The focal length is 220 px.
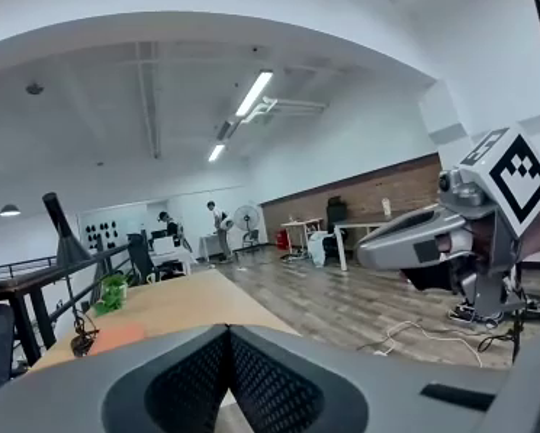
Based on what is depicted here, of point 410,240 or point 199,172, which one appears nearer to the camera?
point 410,240

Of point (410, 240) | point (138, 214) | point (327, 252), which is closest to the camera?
point (410, 240)

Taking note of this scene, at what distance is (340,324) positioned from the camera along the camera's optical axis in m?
1.935

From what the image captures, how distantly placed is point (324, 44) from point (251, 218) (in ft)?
17.130

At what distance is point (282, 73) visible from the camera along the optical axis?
330.1 cm

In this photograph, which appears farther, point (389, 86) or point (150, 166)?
point (150, 166)

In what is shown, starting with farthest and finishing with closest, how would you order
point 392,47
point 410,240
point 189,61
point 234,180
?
1. point 234,180
2. point 189,61
3. point 392,47
4. point 410,240

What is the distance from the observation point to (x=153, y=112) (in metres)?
3.527

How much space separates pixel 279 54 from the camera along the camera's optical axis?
284.9 centimetres

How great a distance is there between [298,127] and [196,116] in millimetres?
2214

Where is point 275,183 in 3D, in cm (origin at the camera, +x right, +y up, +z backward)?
(14.5, 87.3, -586.4)

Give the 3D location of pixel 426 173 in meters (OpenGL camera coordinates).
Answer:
(2.249, 0.603, -2.885)

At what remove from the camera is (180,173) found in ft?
18.285

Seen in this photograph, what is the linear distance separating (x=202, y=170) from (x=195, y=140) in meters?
0.897

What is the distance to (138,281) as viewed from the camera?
8.369ft

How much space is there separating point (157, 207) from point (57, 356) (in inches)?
217.45

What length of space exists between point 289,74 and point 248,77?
0.688 m

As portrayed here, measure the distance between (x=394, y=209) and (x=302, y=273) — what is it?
6.036 ft

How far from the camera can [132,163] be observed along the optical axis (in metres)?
5.032

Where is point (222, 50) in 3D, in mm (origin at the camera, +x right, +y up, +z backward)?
(-576, 2312, -2570)

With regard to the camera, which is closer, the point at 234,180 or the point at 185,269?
the point at 185,269

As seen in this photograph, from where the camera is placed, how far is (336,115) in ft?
12.602

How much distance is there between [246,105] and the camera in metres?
3.414
